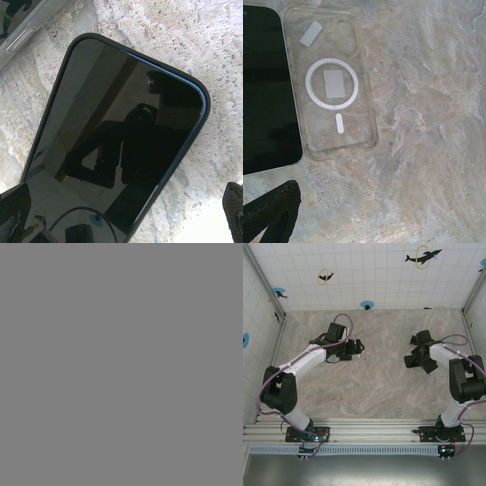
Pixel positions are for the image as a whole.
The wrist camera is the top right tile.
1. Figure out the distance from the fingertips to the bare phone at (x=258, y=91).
Approx. 0.154 m
